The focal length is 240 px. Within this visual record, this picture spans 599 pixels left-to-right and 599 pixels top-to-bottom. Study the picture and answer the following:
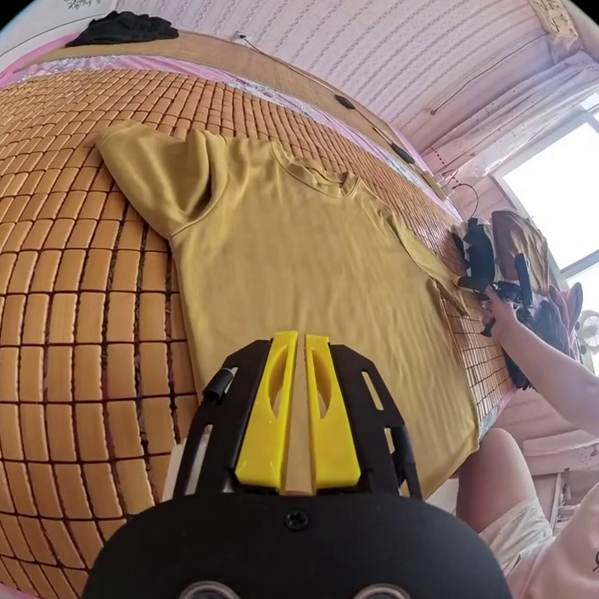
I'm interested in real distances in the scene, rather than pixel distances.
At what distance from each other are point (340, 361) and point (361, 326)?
176 mm

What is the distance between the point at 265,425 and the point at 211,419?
1.9 centimetres

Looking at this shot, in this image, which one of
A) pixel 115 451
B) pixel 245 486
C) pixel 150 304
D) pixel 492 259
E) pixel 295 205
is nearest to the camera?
pixel 245 486

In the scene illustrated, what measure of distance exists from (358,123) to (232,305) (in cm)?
105.5

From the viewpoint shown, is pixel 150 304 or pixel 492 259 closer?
pixel 150 304

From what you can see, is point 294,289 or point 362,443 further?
point 294,289

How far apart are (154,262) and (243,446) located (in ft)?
0.546

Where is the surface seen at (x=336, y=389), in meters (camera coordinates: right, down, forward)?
(0.014, 0.033, 0.084)

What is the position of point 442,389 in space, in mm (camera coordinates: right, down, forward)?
(221, 133, 309)

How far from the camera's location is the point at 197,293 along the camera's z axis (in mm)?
179

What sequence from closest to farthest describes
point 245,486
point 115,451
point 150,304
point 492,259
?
point 245,486
point 115,451
point 150,304
point 492,259

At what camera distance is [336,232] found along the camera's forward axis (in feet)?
1.079

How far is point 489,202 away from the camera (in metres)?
1.406

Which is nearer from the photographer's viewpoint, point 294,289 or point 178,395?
point 178,395

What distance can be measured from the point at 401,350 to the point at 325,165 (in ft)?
1.213

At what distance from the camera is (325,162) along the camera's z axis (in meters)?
0.438

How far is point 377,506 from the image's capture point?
0.041 metres

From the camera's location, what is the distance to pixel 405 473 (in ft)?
0.178

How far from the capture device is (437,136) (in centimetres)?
155.5

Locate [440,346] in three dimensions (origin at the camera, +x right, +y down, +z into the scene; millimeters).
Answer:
(241, 74, 358)

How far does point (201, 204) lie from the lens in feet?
0.710

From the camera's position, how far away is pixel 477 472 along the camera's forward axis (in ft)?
1.063

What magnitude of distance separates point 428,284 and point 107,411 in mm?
507
